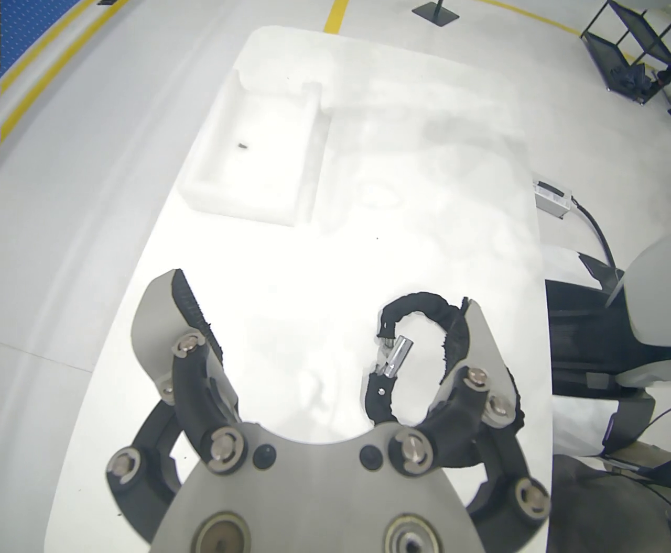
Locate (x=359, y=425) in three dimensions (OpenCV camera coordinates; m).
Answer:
(0.046, 0.175, 0.299)

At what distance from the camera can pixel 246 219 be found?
37.4cm

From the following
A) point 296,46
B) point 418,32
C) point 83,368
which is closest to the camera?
point 296,46

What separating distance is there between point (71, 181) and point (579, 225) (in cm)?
247.2

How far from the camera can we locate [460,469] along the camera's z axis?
11.31 inches

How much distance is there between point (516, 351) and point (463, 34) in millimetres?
2457

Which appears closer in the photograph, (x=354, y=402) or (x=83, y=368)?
(x=354, y=402)

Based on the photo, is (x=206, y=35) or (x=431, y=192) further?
(x=206, y=35)

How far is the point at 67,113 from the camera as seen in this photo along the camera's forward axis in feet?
4.000

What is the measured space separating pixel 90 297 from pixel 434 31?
8.574 ft

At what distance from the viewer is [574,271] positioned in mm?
699

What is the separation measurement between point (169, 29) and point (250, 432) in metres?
2.406

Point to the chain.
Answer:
(414, 307)

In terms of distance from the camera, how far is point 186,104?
125.8 centimetres

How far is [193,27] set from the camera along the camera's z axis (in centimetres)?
150.2

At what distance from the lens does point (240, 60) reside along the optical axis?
482 mm

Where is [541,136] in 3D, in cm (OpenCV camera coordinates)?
(130.9, -85.6, 139.4)

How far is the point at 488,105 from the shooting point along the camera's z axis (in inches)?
19.23
